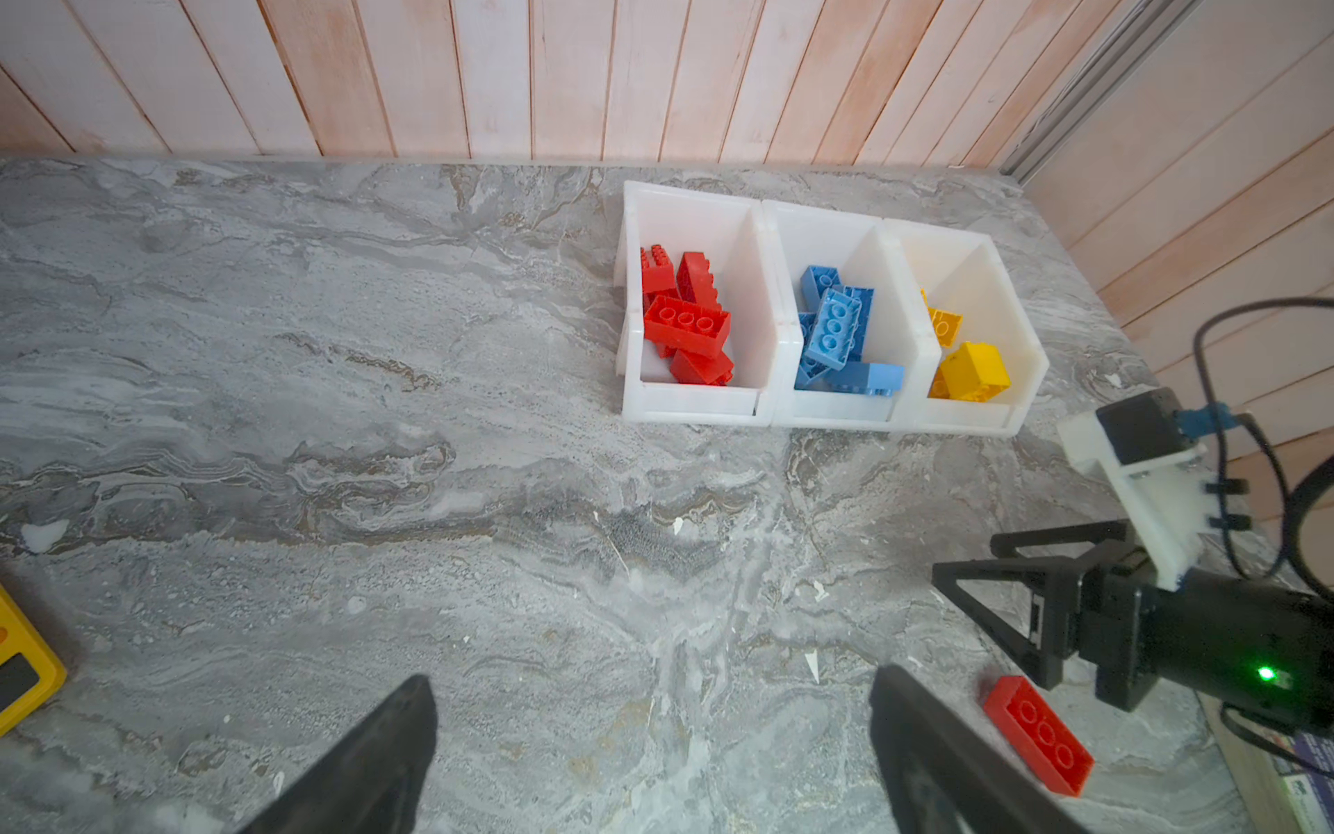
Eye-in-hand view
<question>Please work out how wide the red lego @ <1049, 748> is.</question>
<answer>About 37 mm.</answer>
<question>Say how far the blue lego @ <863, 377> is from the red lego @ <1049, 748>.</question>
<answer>Around 271 mm, point to point.</answer>
